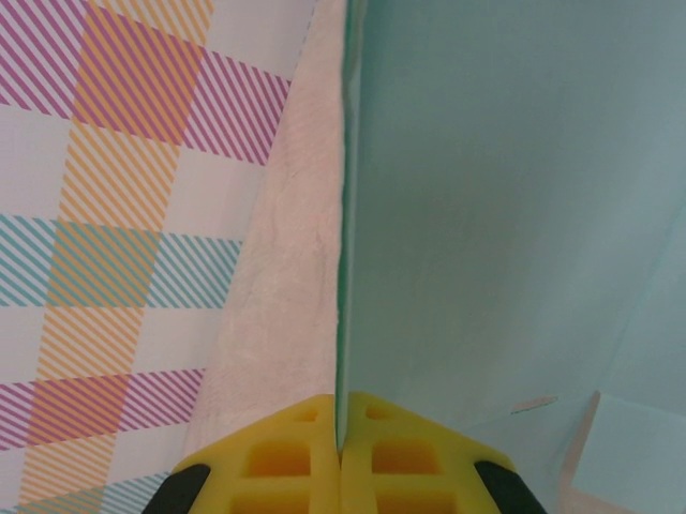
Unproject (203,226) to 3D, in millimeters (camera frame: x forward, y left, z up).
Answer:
(431, 137, 33)

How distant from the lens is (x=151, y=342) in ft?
1.51

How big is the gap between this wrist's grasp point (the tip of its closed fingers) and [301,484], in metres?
0.03

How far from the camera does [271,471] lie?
7.4cm

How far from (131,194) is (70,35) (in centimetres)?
12.9

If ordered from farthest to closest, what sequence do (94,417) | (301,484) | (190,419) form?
(190,419) → (94,417) → (301,484)

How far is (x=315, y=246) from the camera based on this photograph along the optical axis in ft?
1.12

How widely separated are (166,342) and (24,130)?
25.0 centimetres

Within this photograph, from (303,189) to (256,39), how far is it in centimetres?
14.5

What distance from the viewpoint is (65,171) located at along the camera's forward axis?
1.132ft

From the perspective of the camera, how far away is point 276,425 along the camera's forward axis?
0.249 feet

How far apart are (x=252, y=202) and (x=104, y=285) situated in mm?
166

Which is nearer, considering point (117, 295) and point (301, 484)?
point (301, 484)

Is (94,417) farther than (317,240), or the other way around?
(94,417)

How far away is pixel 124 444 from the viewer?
50.6 cm

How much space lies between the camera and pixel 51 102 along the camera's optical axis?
1.049 feet

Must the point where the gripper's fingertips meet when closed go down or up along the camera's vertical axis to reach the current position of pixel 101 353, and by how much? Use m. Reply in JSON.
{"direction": "down", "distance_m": 0.065}

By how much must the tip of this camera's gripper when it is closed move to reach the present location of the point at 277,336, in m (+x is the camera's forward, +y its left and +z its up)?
(0.285, 0.054, -0.035)

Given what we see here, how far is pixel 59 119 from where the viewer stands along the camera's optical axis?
32.7cm

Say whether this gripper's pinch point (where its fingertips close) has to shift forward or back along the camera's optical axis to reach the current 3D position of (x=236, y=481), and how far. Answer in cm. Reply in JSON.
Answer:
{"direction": "back", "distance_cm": 3.3}

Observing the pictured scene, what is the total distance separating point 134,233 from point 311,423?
375mm

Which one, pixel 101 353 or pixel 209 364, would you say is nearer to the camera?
pixel 101 353

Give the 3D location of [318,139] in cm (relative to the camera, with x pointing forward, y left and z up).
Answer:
(34.9, 1.5, 9.9)

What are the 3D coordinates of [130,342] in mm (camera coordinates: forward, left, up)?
(448, 221, -90)

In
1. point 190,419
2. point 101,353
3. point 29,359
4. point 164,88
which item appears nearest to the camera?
point 164,88

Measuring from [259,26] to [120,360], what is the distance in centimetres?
36.6

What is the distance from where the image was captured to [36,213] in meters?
0.35
